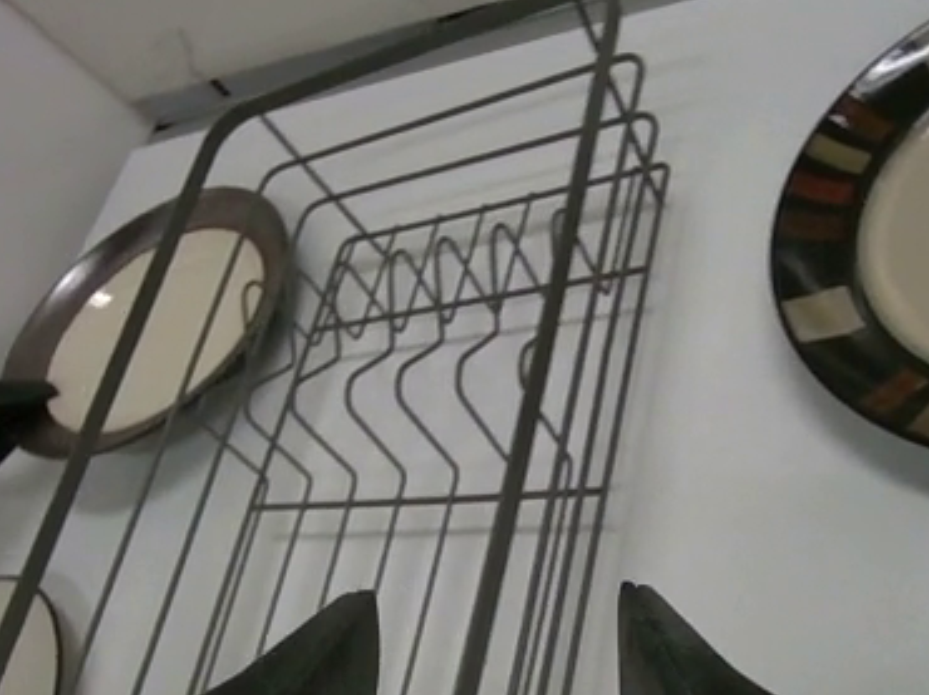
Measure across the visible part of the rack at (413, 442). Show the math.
Real size ≈ 24.3 cm
Edge pixels: (74, 453), (595, 552)
Size in the image = √((595 − 74)² + (552 − 453)²) = 530 px
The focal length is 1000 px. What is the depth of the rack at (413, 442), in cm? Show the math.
Distance = focal length × real size / size in the image = 1000 × 24.3 / 530 = 45.8 cm
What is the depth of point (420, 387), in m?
0.516
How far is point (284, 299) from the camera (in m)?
0.622
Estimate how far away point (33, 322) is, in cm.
70.0
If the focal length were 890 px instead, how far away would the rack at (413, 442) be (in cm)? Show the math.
Distance = focal length × real size / size in the image = 890 × 24.3 / 530 = 40.8 cm
